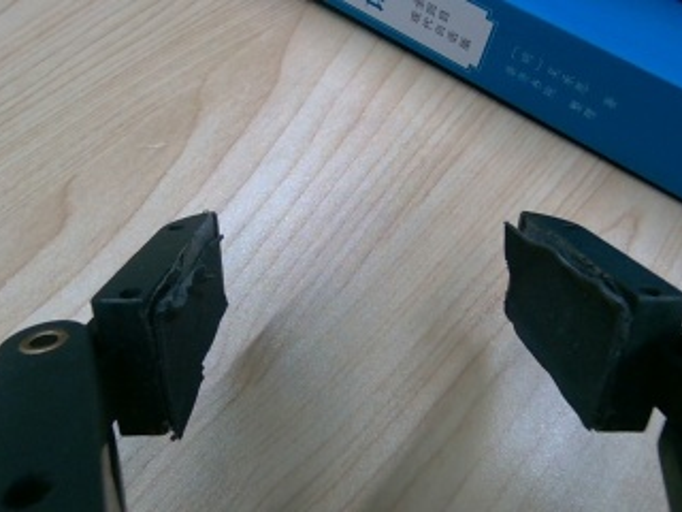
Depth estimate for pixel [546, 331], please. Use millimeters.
It's 86 mm away.
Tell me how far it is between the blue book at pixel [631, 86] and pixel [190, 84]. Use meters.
Around 0.131 m.
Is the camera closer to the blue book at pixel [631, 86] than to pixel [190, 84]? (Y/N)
Y.
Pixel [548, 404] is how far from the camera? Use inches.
Somewhere near 4.2 in.
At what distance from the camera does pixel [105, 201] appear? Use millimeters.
The depth is 133 mm.
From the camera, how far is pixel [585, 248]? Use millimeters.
Estimated at 80 mm.
